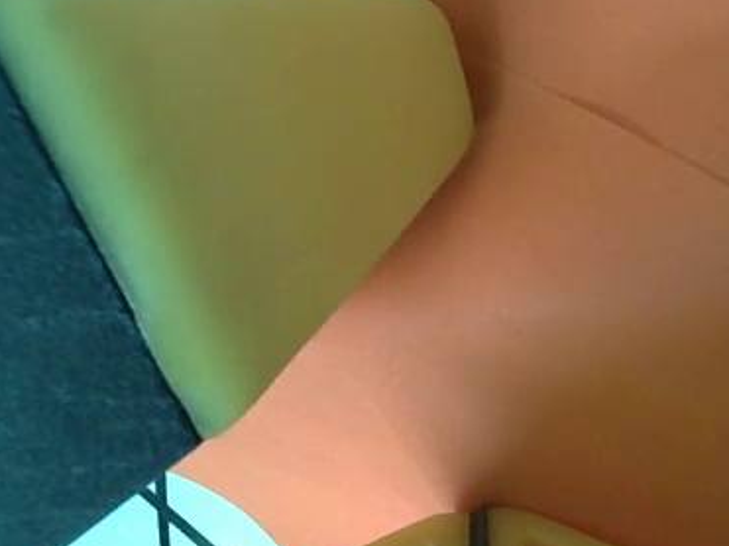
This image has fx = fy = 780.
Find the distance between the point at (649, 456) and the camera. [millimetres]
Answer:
76 millimetres
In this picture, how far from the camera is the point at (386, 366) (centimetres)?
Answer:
10.1 centimetres
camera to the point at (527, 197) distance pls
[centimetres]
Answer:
7.9 centimetres
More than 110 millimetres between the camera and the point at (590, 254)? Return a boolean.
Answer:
false
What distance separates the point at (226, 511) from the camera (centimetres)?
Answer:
14.2 centimetres
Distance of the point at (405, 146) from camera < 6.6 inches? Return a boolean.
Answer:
true
